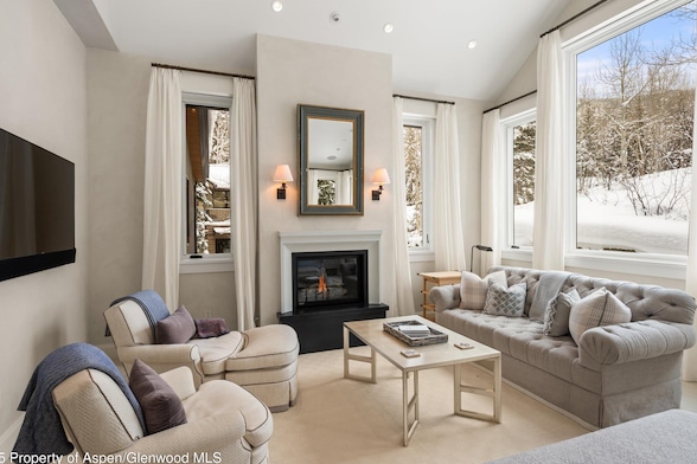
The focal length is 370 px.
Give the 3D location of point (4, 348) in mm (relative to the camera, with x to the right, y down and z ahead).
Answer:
(-2014, 682, 2138)

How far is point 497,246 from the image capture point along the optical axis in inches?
208

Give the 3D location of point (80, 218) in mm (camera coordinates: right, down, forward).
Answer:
(-2584, -132, 3519)

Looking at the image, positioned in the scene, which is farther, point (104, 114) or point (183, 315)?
point (104, 114)

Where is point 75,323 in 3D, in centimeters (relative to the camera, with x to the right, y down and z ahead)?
(-251, 84, 337)

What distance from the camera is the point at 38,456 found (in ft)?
4.25

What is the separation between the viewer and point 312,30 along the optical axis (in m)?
4.01

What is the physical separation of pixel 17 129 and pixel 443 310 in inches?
148

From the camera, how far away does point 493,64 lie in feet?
16.2

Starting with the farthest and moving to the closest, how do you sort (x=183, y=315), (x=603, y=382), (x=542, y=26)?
(x=542, y=26) → (x=183, y=315) → (x=603, y=382)

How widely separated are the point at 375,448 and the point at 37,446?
1.63m

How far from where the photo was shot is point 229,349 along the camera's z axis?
2.77m

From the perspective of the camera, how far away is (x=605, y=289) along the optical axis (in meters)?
2.90

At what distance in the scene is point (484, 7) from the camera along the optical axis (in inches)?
166

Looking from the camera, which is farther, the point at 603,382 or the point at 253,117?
the point at 253,117

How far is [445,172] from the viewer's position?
5163mm

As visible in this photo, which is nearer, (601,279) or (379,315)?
(601,279)

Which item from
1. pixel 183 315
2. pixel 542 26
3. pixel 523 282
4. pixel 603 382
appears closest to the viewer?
pixel 603 382

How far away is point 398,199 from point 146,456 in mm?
3936

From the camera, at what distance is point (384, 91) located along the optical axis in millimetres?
4447

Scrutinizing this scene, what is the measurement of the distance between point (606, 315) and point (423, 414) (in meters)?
1.42

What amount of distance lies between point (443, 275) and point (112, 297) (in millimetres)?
3792

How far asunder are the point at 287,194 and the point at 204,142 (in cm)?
125
